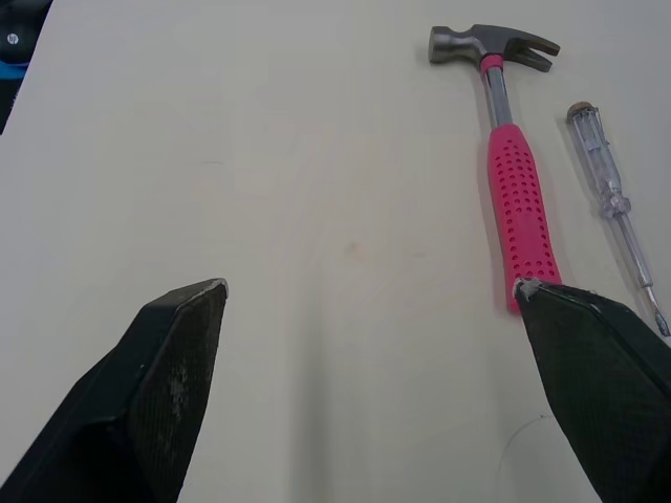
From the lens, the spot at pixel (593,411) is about 7 centimetres away.
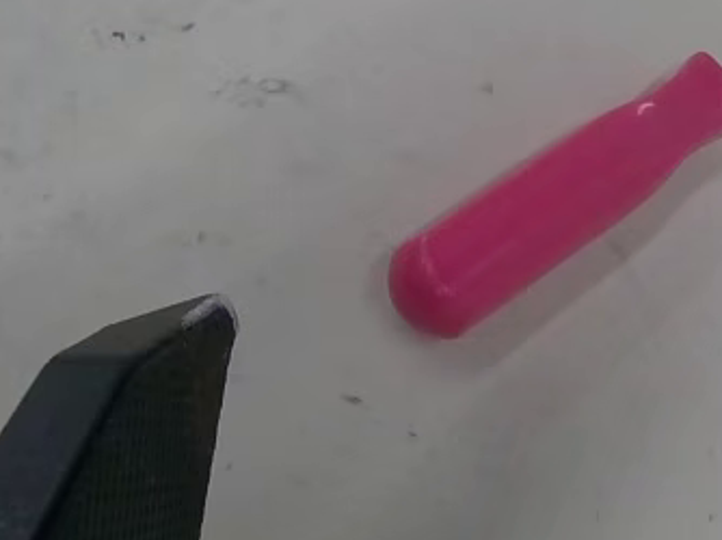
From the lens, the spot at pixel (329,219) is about 17 centimetres away.
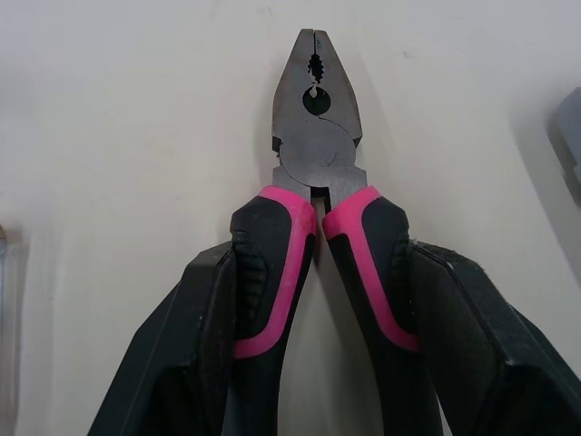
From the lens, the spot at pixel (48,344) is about 9 centimetres away.
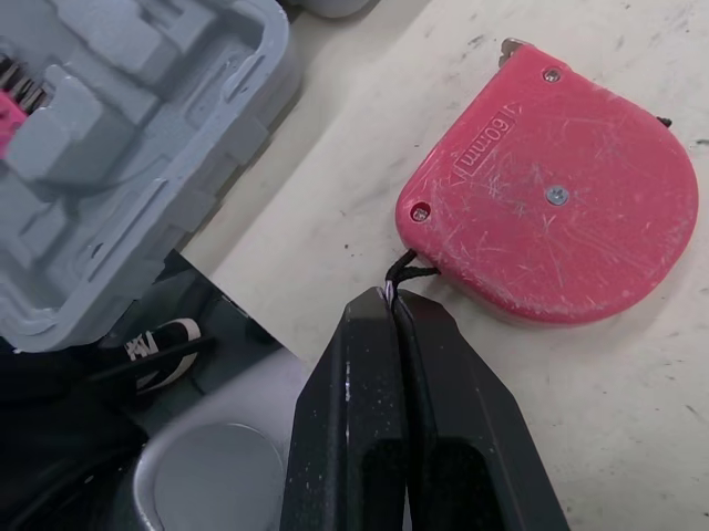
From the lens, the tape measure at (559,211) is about 9 centimetres away.
